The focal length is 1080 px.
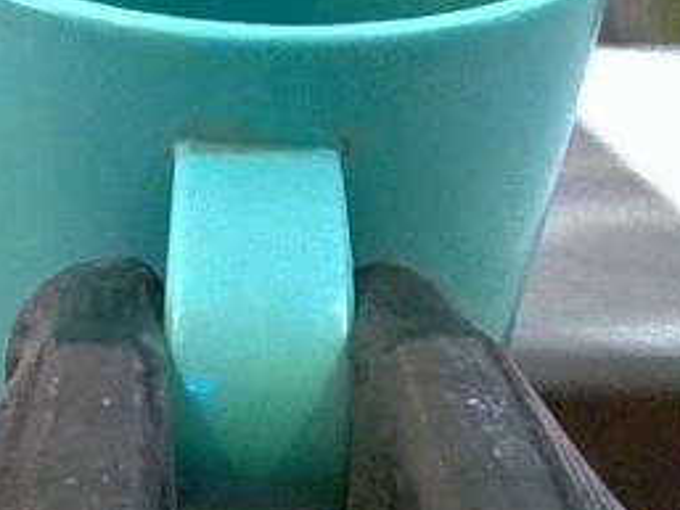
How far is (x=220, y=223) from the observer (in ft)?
0.281

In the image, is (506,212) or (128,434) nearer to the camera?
(128,434)

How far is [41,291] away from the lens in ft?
0.285

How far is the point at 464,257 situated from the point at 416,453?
4.9 centimetres

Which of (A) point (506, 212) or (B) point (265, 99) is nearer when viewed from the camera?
(B) point (265, 99)

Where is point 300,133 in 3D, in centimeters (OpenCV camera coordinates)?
(-0.4, -1.0, 9.4)

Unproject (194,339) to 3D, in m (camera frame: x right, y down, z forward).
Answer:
(-0.011, 0.006, 0.080)

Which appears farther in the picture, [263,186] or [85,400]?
[263,186]

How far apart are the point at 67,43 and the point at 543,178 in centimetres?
5.5

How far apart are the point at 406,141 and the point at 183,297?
0.028m

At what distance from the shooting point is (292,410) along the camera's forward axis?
80 millimetres

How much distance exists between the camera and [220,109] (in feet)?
0.298

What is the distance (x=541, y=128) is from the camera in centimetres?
11.2

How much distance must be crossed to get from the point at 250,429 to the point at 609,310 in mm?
311

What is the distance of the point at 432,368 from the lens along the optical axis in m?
0.074

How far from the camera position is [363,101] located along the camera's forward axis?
94 millimetres

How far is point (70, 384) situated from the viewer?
0.069 metres
